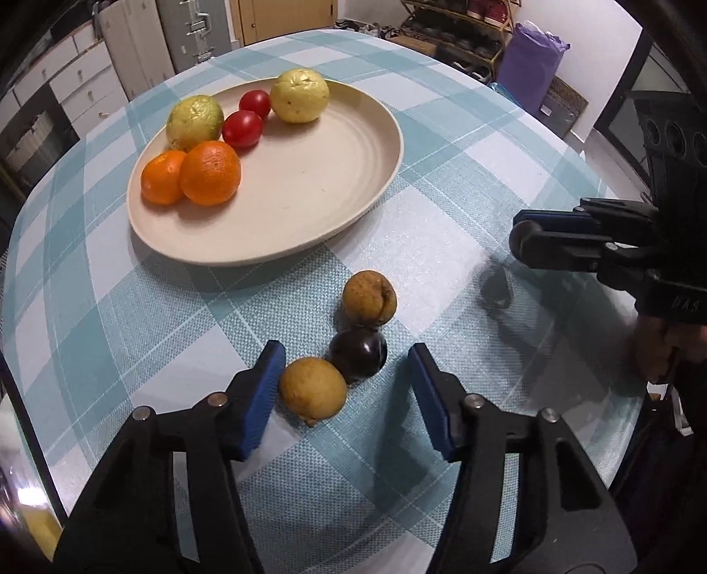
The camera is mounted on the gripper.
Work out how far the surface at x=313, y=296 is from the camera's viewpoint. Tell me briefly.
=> Roughly 14.5 cm.
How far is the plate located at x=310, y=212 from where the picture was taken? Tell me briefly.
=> Depth: 16.4 cm.
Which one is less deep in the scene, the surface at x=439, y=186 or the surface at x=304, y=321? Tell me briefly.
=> Closer: the surface at x=304, y=321
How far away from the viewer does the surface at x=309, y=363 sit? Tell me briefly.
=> The camera is 10.8 cm from the surface at x=309, y=363.
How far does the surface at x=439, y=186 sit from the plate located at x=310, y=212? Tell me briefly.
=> Somewhere around 9.6 cm.
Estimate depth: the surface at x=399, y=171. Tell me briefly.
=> The surface at x=399, y=171 sits about 18.8 cm away.
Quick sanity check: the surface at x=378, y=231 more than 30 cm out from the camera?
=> Nope.
